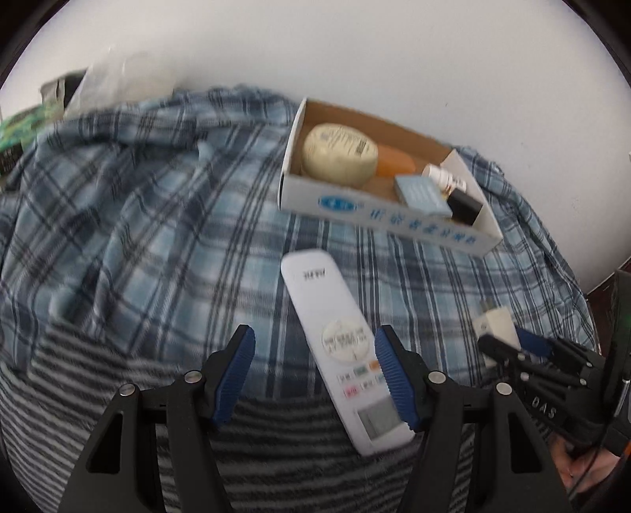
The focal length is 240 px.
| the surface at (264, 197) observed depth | 8.3 in |
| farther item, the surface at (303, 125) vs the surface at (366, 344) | the surface at (303, 125) |
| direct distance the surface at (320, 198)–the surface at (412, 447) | 7.1 in |
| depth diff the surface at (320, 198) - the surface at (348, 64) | -3.5 in |
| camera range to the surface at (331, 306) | 5.9 in |
